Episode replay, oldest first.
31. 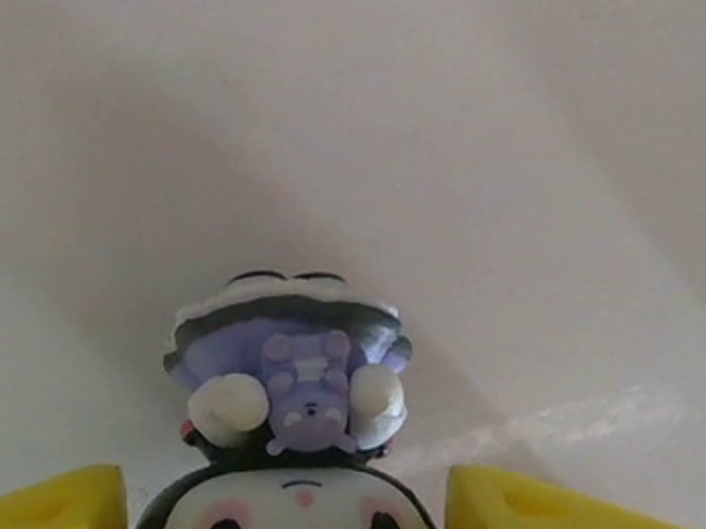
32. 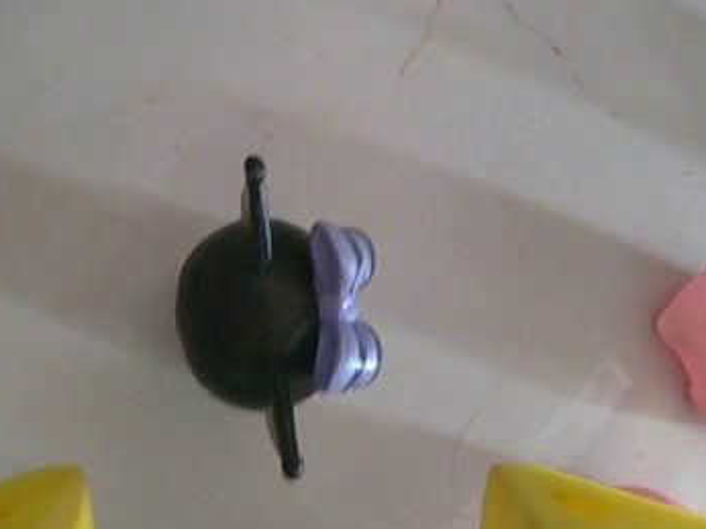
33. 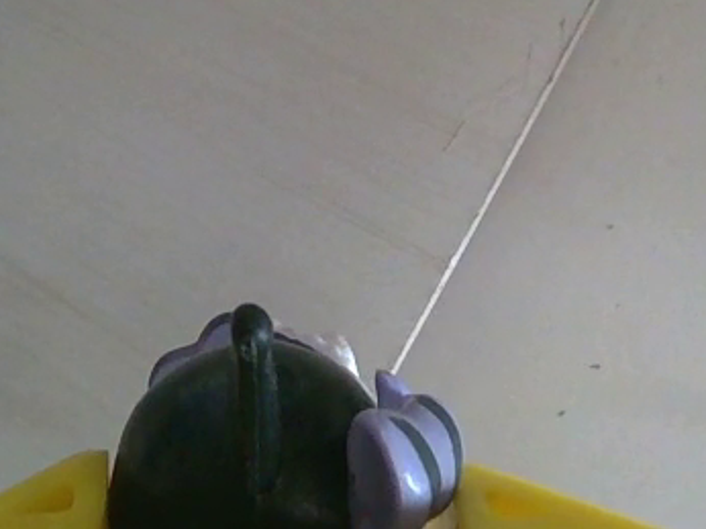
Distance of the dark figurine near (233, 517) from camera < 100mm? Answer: Yes.
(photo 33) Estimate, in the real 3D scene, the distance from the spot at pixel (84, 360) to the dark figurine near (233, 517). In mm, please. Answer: 82mm.
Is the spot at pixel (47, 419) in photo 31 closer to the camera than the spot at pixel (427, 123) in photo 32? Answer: Yes.
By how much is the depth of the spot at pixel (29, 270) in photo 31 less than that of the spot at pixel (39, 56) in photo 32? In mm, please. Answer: 56mm.
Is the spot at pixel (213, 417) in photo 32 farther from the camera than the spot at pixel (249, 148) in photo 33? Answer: Yes.
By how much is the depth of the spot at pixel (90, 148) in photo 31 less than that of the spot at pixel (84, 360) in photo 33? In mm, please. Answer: 30mm.
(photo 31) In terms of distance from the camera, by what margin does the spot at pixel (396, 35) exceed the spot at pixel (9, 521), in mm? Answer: 51mm.
